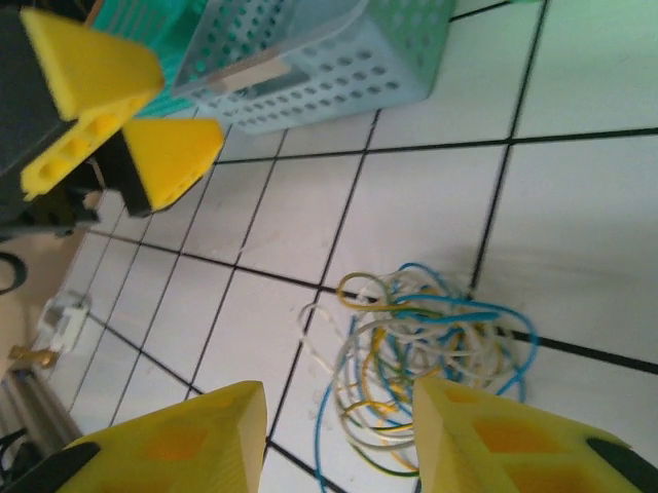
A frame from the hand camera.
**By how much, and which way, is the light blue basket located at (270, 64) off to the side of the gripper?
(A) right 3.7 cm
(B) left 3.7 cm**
B

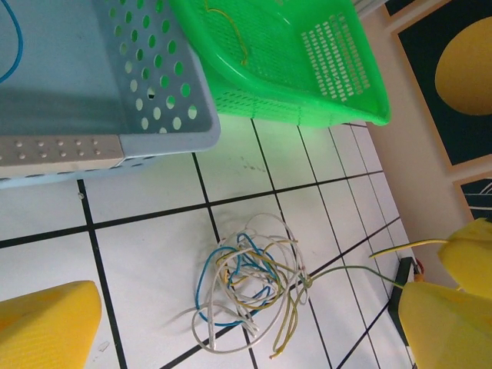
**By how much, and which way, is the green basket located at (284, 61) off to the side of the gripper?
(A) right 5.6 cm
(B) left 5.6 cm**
A

